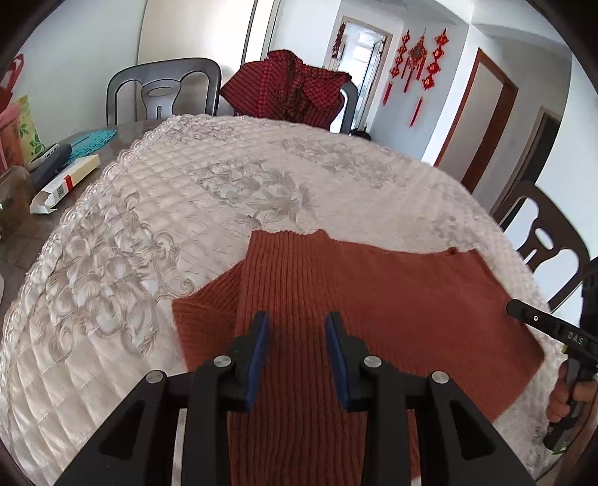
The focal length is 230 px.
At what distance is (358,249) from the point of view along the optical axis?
0.20 meters

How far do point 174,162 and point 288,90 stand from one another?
0.56 m

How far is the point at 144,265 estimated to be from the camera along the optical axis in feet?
0.51

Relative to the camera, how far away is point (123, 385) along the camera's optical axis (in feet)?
0.30

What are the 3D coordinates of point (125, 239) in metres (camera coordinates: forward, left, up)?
(0.168, 0.155, 0.016)

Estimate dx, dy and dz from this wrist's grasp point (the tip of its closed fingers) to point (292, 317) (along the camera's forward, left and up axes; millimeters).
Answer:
(1, 2, -1)

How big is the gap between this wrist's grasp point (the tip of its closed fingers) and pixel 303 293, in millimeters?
20

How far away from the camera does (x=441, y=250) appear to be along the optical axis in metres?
0.26

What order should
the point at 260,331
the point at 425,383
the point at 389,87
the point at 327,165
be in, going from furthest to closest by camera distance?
the point at 389,87
the point at 327,165
the point at 260,331
the point at 425,383

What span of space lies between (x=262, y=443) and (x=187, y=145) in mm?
399

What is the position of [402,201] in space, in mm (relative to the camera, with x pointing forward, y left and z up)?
(325, -167, 87)

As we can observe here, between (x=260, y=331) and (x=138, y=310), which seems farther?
(x=138, y=310)

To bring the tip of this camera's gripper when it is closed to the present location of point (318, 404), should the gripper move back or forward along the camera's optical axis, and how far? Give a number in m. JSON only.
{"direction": "back", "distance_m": 0.034}

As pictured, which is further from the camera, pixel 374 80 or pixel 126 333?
pixel 374 80

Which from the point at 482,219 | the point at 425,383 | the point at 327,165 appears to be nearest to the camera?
the point at 425,383

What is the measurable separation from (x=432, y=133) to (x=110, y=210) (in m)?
2.54

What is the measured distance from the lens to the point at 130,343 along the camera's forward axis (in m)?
0.11

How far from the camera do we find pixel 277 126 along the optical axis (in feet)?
1.55

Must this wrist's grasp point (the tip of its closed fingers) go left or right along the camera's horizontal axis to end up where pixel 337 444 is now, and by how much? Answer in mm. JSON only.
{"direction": "right", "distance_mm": 21}

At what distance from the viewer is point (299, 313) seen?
0.13 metres

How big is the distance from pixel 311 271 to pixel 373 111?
3703 mm

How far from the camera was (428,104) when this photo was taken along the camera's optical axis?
5.672 feet

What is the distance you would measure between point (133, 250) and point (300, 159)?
0.28 metres

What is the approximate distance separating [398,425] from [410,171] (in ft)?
1.74

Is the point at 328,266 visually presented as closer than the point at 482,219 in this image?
Yes

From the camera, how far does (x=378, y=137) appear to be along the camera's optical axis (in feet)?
9.34

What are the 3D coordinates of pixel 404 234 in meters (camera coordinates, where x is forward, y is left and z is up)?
(0.260, -0.135, 0.027)
